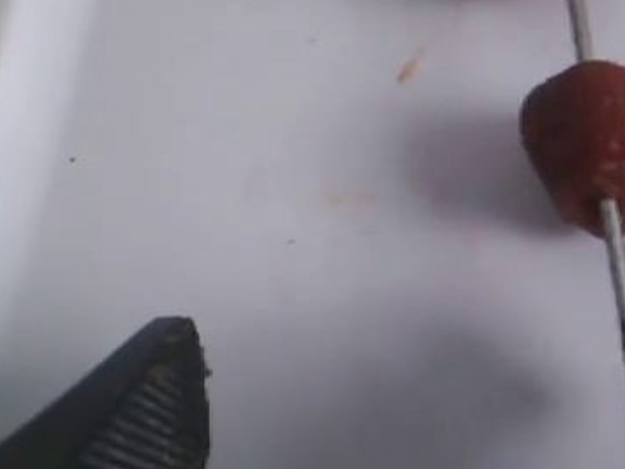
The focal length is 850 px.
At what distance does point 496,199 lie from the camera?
15.2 cm

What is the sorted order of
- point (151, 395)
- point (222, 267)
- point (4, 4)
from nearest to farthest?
1. point (151, 395)
2. point (222, 267)
3. point (4, 4)

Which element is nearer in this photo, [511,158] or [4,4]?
[511,158]

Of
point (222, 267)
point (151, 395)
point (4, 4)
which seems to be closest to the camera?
point (151, 395)

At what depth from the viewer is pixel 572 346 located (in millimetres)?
142

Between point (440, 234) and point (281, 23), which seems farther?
point (281, 23)

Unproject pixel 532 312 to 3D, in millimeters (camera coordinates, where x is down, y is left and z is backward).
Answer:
(13, -38, -146)

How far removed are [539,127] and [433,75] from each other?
0.037 metres

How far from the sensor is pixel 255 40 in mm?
178

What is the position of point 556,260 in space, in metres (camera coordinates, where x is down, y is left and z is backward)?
(0.005, -0.042, -0.146)

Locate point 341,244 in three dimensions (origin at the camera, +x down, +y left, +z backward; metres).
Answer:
(0.002, -0.006, -0.161)

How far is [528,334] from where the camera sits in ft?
0.476

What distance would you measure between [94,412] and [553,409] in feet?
0.251

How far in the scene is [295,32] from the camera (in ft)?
0.575

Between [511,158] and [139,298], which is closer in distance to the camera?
[511,158]

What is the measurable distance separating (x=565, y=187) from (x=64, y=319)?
0.342 feet

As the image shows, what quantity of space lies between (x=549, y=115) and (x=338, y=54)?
0.184 ft

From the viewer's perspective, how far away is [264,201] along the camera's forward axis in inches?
6.66

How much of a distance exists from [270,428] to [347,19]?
0.080 meters

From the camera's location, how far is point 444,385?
14.9 centimetres

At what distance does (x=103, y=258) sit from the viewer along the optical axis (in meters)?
0.180

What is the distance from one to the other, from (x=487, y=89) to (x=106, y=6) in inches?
3.58

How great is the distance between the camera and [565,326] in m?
0.143
